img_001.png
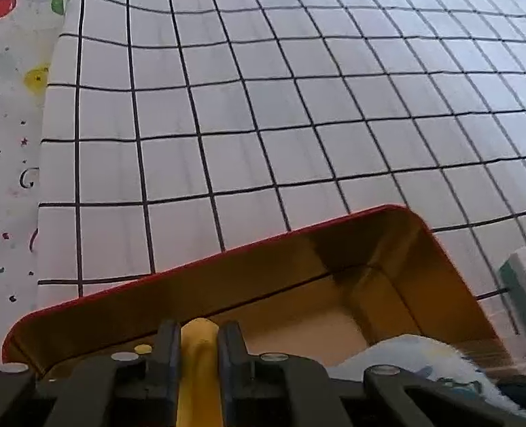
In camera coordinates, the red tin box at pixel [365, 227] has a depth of 8.9 inches.
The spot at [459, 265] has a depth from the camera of 11.0 inches.
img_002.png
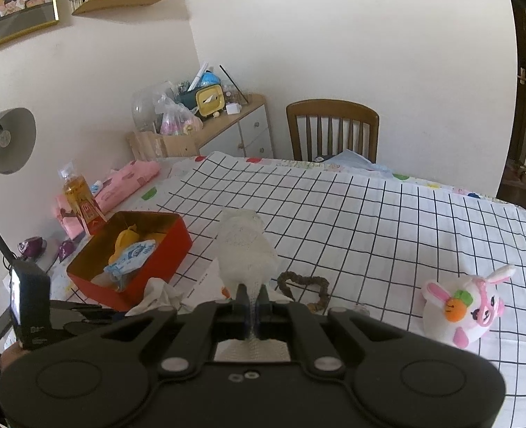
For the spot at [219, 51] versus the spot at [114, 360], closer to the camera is the spot at [114, 360].
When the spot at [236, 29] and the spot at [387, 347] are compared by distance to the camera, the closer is the spot at [387, 347].
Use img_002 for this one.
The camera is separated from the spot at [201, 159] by 31.1 inches.
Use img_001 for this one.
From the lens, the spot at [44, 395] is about 3.3 inches away.
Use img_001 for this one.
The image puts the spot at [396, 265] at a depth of 9.4 inches.
